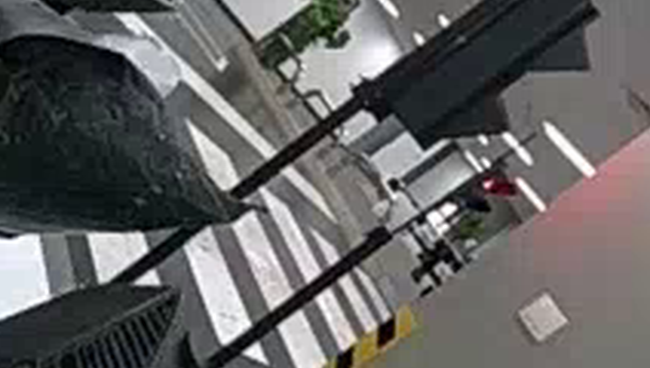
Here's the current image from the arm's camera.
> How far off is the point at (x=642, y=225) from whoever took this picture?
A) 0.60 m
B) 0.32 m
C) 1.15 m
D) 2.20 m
D) 2.20 m
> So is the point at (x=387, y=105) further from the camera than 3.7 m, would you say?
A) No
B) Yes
A) No
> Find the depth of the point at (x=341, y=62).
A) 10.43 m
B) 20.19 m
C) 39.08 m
A) 10.43 m
